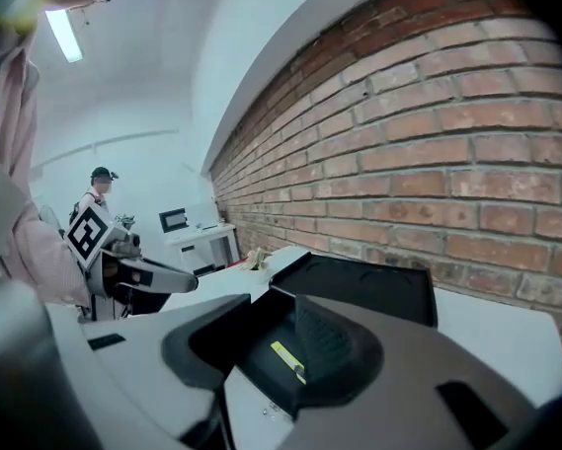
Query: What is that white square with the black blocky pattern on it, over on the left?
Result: It looks like a printed fiducial marker, the kind a camera can track.
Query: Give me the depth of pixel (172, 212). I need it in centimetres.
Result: 140.2 centimeters
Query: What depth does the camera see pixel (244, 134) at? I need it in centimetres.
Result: 79.8 centimeters
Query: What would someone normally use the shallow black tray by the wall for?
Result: A tray like that is normally used for holding or carrying small items.
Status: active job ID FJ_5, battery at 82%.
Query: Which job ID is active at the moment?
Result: The active job ID is FJ_5.
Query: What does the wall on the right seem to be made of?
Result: Reddish bricks and mortar
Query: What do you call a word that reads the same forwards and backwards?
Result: A word that reads the same both ways is called a palindrome.
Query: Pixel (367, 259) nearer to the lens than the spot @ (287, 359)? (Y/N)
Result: N
